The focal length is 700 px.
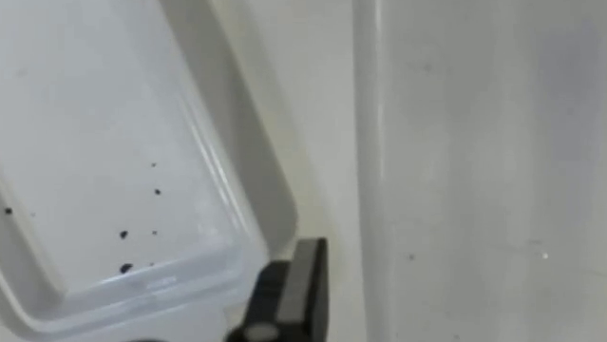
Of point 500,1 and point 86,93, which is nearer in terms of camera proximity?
point 500,1

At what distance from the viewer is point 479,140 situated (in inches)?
8.22

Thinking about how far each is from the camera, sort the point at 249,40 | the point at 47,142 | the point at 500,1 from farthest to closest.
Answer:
the point at 47,142
the point at 249,40
the point at 500,1

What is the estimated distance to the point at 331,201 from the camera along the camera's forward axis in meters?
0.23

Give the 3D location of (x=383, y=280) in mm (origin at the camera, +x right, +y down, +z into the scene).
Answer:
(27, 37, 233)

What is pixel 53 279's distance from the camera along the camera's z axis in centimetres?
25.7

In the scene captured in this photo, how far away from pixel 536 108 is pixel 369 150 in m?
0.05

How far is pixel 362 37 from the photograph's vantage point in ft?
0.68

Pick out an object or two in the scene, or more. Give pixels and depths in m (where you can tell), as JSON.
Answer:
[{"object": "clear bowl", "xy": [536, 145]}, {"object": "white lid", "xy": [33, 89], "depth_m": 0.235}]

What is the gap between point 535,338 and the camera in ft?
0.74

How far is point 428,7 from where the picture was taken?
199 mm

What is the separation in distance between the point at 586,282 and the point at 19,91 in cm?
19.2

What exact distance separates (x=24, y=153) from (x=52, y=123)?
15 mm

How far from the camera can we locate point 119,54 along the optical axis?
22.5 centimetres

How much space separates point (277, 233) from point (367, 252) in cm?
3.0

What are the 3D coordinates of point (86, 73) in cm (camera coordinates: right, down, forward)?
(-6.7, -3.0, 22.9)

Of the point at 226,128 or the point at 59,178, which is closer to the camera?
the point at 226,128

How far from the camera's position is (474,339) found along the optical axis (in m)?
0.23
